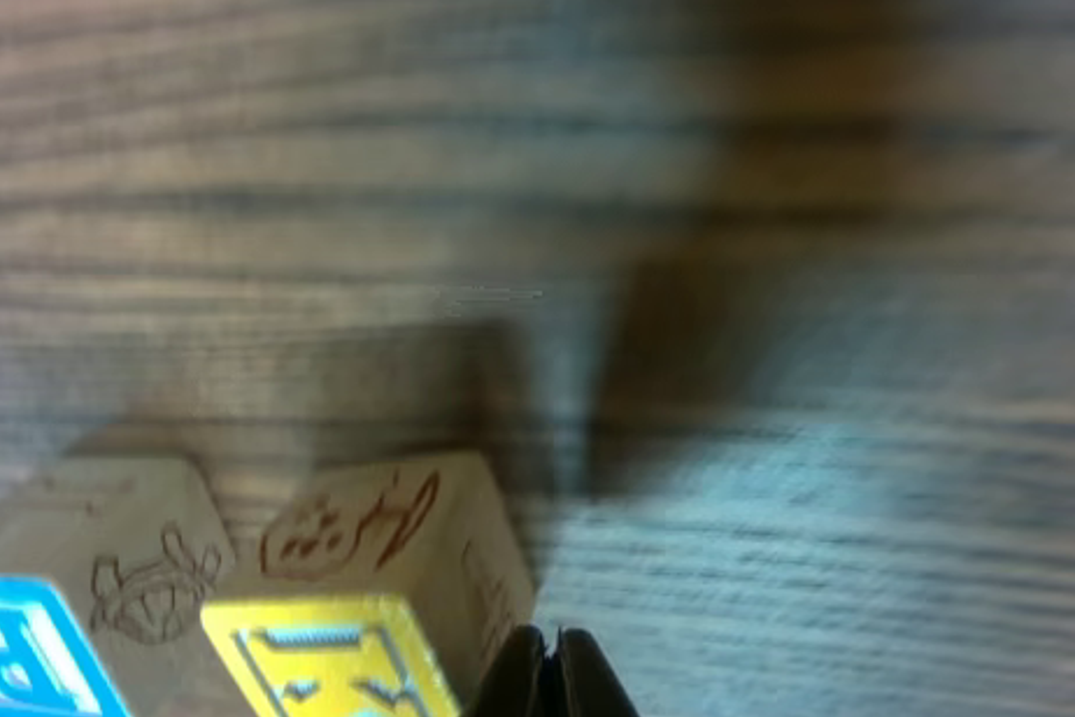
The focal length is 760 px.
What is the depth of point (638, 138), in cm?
8.3
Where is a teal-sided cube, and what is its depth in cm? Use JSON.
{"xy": [54, 608], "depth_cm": 9.8}
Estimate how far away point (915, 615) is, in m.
0.11
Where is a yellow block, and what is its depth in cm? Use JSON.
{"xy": [329, 655], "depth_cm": 9.0}
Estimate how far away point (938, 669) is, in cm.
10.9
